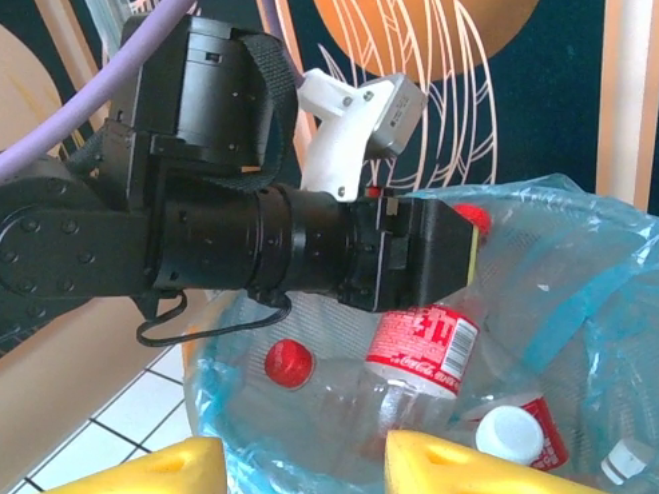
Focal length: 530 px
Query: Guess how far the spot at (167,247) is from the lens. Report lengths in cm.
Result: ~21.4cm
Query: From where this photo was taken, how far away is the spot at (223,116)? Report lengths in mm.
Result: ~217mm
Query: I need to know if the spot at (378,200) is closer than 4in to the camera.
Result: no
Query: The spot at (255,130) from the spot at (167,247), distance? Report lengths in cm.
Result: ~6.3cm
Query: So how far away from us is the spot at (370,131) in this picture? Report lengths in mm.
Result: ~286mm
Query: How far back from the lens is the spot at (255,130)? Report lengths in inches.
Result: ~8.9in
